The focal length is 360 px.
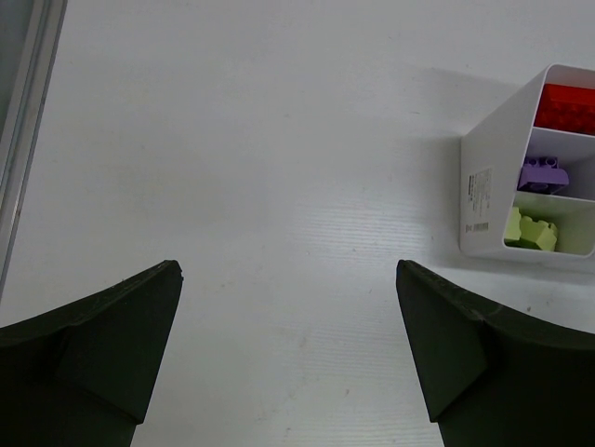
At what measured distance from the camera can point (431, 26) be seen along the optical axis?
0.45 m

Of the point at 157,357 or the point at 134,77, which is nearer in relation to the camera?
the point at 157,357

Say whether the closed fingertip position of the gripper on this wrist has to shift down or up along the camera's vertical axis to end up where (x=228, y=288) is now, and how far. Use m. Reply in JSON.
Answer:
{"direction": "down", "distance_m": 0.042}

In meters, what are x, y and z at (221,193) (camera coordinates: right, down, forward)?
(-0.080, -0.036, 0.373)

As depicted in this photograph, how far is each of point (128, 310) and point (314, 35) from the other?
0.41m

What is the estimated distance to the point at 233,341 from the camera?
0.35 meters

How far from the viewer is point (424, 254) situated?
15.37 inches

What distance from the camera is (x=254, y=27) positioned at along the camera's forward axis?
0.41 metres

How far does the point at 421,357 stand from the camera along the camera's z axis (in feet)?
0.40

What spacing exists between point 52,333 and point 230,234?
29.1 centimetres

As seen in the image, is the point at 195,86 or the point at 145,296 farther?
the point at 195,86

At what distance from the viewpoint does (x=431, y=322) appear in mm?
110

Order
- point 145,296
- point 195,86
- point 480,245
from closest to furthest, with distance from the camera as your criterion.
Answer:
point 145,296, point 480,245, point 195,86

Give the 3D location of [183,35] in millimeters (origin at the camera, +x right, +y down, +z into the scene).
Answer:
(-129, -213, 398)

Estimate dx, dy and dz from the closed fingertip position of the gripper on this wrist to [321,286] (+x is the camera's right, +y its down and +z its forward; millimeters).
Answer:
(27, 42, 220)

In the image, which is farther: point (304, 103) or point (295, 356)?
point (304, 103)

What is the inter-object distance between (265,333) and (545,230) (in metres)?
0.28

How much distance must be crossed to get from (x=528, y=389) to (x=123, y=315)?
0.329 feet

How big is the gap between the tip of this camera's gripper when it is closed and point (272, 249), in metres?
0.22

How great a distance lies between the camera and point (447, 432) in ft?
0.33

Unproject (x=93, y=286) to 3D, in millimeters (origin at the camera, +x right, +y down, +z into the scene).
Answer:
(-196, 54, 341)

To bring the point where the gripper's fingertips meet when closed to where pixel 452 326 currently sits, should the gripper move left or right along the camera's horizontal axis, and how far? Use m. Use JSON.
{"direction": "right", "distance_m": 0.046}

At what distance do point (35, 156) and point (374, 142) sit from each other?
0.35 m

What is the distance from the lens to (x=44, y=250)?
341 mm

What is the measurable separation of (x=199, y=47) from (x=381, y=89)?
210 mm

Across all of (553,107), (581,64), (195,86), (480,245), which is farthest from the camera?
(581,64)

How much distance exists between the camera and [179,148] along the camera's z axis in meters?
0.38
